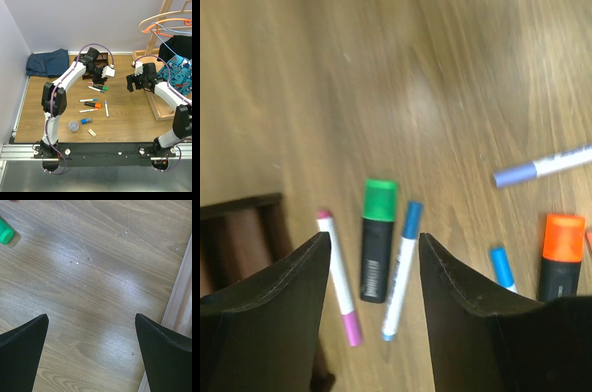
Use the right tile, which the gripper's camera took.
Prompt: Estimate the distance from the camera to the tabletop near 467,98. (Unit: mm)
Response: 256 millimetres

Prompt: Estimate the distance from the camera to the pink marker near 339,286. (Unit: mm)
Response: 279 millimetres

Prompt: Estimate the distance from the camera to the green highlighter near 378,245. (Unit: mm)
Response: 262 millimetres

Prompt: Estimate the distance from the camera to the blue marker near 399,274. (Unit: mm)
Response: 267 millimetres

Prompt: Estimate the distance from the camera to the point at 230,154. (Unit: mm)
Response: 295 millimetres

Prompt: Estimate the distance from the camera to the point at 546,125. (Unit: mm)
Response: 248 millimetres

Prompt: Find the distance between the point at 400,218 and the camera. (Unit: mm)
Response: 273 millimetres

